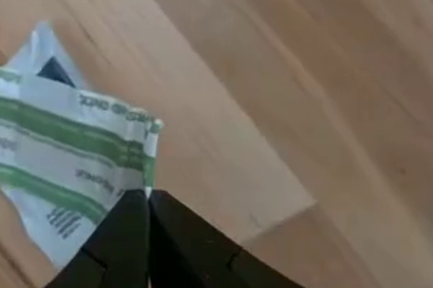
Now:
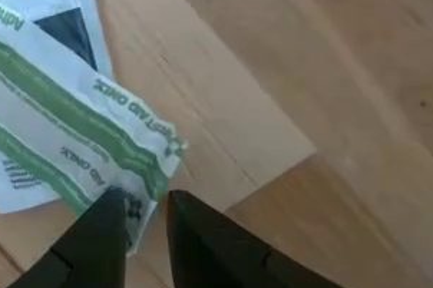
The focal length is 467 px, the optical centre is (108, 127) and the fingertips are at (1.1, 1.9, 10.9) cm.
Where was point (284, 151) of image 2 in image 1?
[287, 201]
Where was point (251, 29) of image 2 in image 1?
[267, 104]
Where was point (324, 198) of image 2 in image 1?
[319, 242]
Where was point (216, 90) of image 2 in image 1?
[233, 147]
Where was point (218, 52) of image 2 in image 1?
[237, 117]
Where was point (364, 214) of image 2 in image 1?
[351, 257]
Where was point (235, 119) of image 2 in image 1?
[248, 172]
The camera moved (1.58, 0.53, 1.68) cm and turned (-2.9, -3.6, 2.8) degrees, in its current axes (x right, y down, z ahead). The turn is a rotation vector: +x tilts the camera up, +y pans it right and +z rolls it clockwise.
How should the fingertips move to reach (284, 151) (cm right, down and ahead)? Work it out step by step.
Match in image 1: (287, 201)
Lens distortion: small
Without the rotation = (287, 201) rotated by (2.9, 3.6, -2.8) degrees = (323, 169)
Shift in x = 323 − 284 = 39 px
Pixels from centre = 323 − 108 = 215 px
Depth = (focal length × move right − pixels from centre × move ahead) / shift = (467 × 1.58 − 215 × 1.68) / 39 = (737.86 − 361.2) / 39 = 376.66 / 39 = 9.7 cm
Right of the camera = (x − centre x) × depth / focal length = (284 − 108) × 9.7 / 467 = 3.7 cm
Down from the camera = (y − centre y) × depth / focal length = (151 − 127) × 9.7 / 467 = 0.5 cm
Offset = (right, down, depth) − fingertips = (3.7, 0.5, 9.7) − (1.1, 1.9, 10.9) = (2.6, -1.4, -1.2) cm
Is that point where the fingertips would close? maybe
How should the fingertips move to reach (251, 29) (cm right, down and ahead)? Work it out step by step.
Match in image 1: (267, 104)
Lens distortion: small
Without the rotation = (267, 104) rotated by (2.9, 3.6, -2.8) degrees = (299, 71)
Shift in x = 299 − 251 = 48 px
Pixels from centre = 299 − 108 = 191 px
Depth = (focal length × move right − pixels from centre × move ahead) / shift = (467 × 1.58 − 191 × 1.68) / 48 = (737.86 − 320.88) / 48 = 416.98 / 48 = 8.7 cm
Right of the camera = (x − centre x) × depth / focal length = (251 − 108) × 8.7 / 467 = 2.7 cm
Down from the camera = (y − centre y) × depth / focal length = (29 − 127) × 8.7 / 467 = -1.8 cm
Offset = (right, down, depth) − fingertips = (2.7, -1.8, 8.7) − (1.1, 1.9, 10.9) = (1.6, -3.7, -2.2) cm
Is that point where the fingertips would close? no
